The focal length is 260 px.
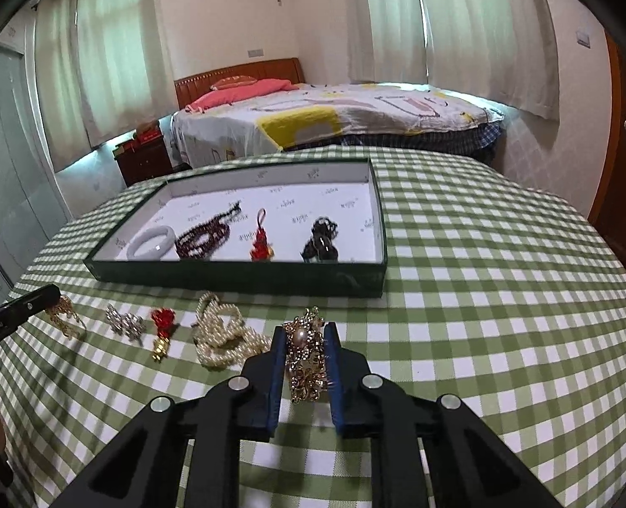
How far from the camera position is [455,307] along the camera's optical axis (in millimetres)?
169

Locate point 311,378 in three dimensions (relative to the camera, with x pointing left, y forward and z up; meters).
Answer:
(0.000, 0.119, -0.062)

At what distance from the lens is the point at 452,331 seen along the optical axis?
154 millimetres

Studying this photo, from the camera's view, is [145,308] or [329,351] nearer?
[329,351]

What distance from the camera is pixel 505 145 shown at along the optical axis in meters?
1.131

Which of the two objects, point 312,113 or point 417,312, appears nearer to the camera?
point 417,312

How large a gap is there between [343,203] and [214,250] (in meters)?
0.155

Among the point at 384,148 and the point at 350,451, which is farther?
the point at 384,148

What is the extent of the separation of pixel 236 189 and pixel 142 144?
197.1 centimetres

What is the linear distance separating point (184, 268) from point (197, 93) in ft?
8.299

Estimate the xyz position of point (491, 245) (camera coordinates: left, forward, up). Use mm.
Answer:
(-185, 220, 12)

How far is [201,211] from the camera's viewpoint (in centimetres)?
32.8

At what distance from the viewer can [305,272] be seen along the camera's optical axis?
0.574 ft

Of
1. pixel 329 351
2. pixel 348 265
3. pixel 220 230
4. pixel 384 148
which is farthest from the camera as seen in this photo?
pixel 384 148

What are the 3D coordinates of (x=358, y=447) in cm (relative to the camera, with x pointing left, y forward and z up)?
(-2.5, 10.5, -10.0)

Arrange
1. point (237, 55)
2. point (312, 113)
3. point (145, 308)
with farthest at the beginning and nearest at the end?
1. point (237, 55)
2. point (312, 113)
3. point (145, 308)

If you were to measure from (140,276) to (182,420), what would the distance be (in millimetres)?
204

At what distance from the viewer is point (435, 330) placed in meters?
0.157

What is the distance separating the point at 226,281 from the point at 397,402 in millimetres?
163

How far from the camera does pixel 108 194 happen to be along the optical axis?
188.7cm

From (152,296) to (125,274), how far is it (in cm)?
4.5

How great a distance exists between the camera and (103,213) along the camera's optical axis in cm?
43.2

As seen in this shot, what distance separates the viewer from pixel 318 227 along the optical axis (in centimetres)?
23.4
